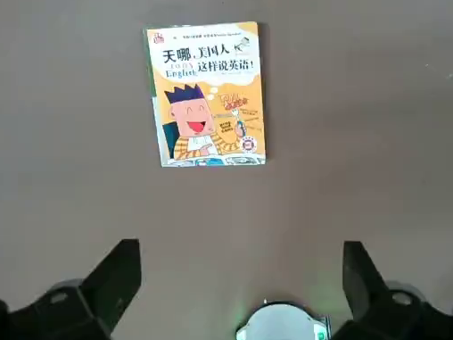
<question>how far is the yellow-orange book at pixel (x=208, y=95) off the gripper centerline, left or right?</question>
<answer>8.9 cm left, approximately.</answer>
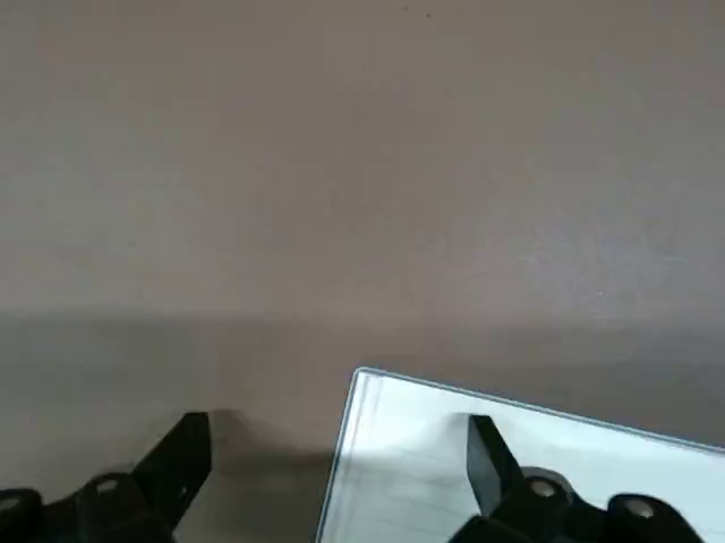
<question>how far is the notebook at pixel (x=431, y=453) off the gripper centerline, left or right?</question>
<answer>3.0 cm right, approximately.</answer>
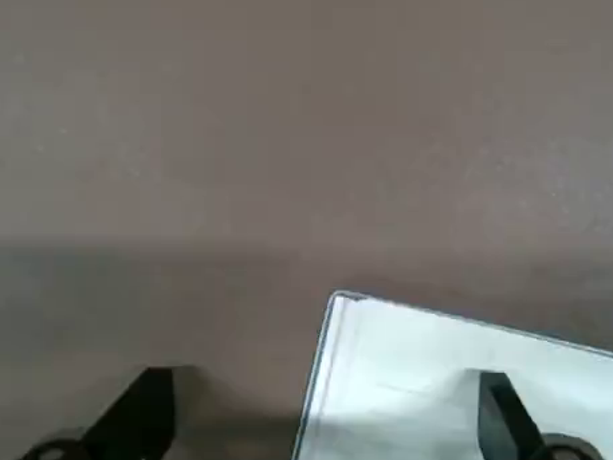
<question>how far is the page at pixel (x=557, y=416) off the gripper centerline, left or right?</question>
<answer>6.3 cm right, approximately.</answer>
